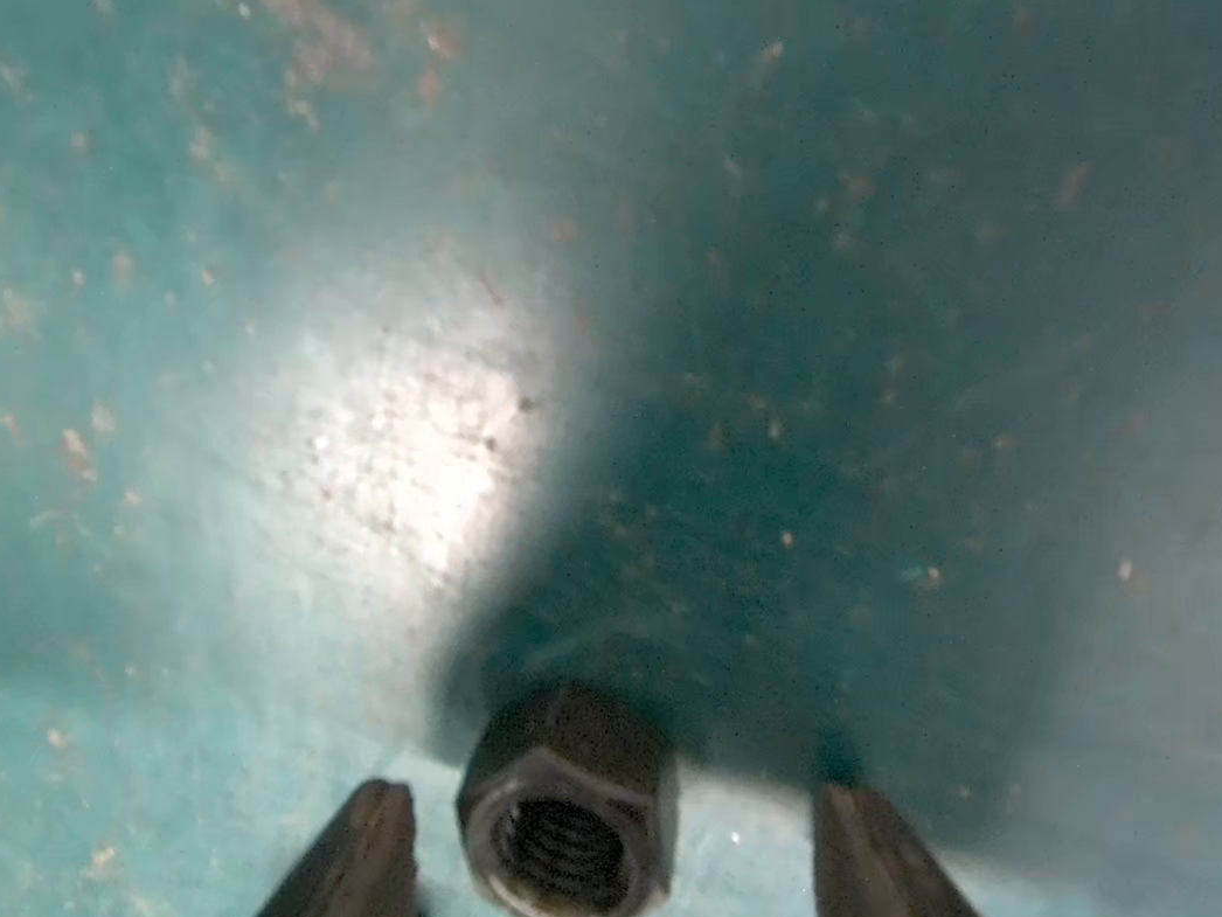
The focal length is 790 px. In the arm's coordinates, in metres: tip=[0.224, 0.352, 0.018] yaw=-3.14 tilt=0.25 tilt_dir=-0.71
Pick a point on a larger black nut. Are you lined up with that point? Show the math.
Larger black nut: pixel (568, 783)
Where the gripper would land: (602, 833)
Offset right in the picture ≈ -0.003 m
Offset up in the picture ≈ 0.011 m
Picture right, in the arm's axes = (cos(yaw), sin(yaw)) = (cos(-3.14), sin(-3.14)) = (-1.000, -0.002)
Picture up, in the arm's axes = (-sin(yaw), cos(yaw)) = (0.002, -1.000)
Move = offset right * picture right + offset up * picture up = -0.003 * (-1.000, -0.002) + 0.011 * (0.002, -1.000) = (0.003, -0.011) m
Goal = tip + move = (0.224, 0.352) + (0.003, -0.011) = (0.227, 0.341) m
Distance to move = sqrt(0.003^2 + (-0.011)^2) = 0.011 m
Lined up (within 0.02 m)? 0.011 < 0.02, so yes
